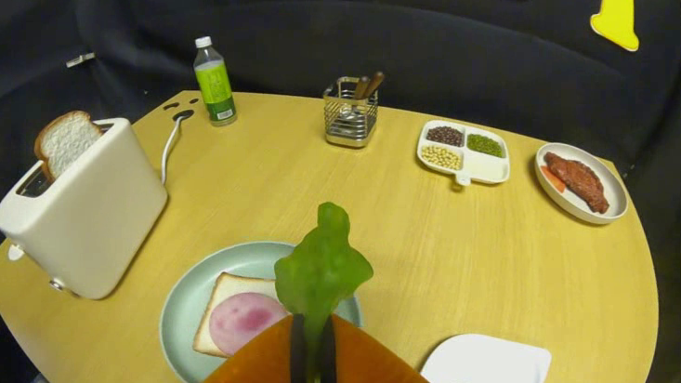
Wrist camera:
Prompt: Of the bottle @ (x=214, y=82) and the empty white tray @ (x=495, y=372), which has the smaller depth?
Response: the empty white tray

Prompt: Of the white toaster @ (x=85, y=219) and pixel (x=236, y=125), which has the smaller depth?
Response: the white toaster @ (x=85, y=219)

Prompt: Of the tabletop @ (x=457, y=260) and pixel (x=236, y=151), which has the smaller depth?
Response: the tabletop @ (x=457, y=260)

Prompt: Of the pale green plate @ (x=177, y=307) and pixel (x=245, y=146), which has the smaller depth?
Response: the pale green plate @ (x=177, y=307)

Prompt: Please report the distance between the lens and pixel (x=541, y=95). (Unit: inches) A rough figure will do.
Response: 21 inches

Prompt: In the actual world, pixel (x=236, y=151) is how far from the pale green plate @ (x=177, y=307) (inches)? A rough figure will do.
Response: 14 inches

